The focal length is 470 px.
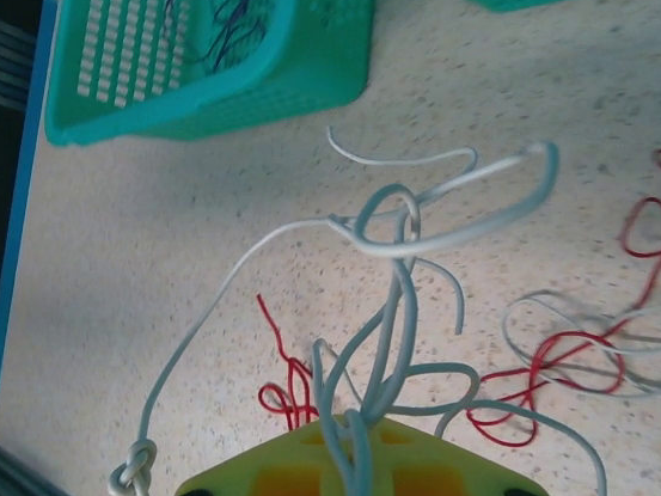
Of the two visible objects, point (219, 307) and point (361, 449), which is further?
point (219, 307)

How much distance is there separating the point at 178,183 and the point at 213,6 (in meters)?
0.162

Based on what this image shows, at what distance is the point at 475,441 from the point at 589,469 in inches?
2.08

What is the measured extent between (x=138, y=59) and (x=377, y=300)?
296 mm

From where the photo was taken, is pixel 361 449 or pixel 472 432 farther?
pixel 472 432

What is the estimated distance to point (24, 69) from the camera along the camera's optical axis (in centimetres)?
74.3

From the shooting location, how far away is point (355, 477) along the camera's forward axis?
0.063m

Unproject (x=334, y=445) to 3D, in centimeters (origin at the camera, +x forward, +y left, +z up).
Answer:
(7.4, -0.1, -3.2)

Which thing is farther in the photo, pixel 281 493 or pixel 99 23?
pixel 99 23

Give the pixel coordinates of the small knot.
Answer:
(133, 465)

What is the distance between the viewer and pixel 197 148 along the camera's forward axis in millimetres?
419

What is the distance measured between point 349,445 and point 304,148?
11.07 inches

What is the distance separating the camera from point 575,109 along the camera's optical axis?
22.3 cm

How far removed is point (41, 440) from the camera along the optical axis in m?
0.529

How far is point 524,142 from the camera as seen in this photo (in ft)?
0.777

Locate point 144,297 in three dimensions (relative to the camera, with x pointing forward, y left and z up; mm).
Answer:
(438, 172, -46)

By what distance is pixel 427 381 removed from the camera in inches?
9.81

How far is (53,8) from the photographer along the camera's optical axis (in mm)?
771
